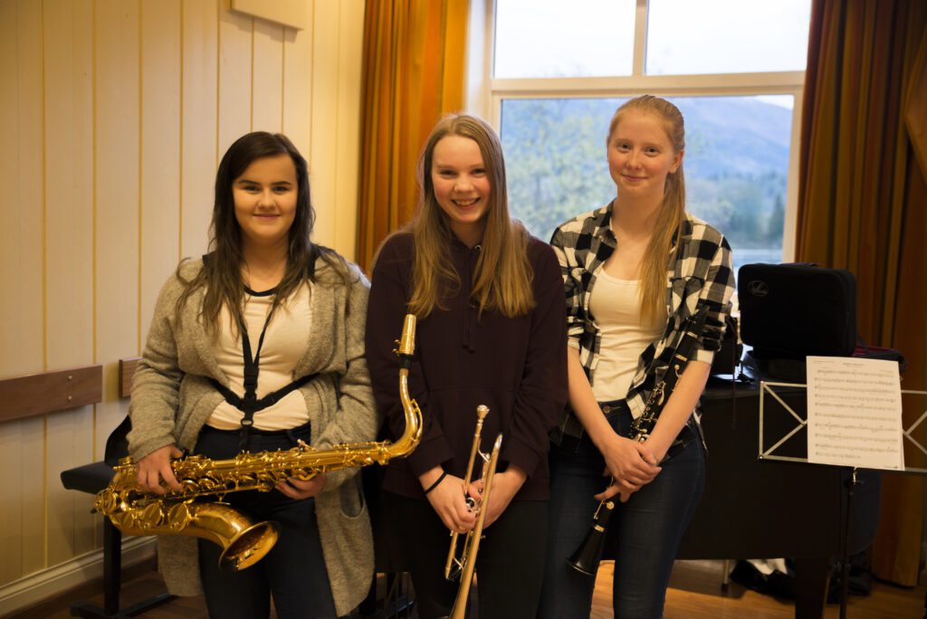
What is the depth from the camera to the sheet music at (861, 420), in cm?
207.4
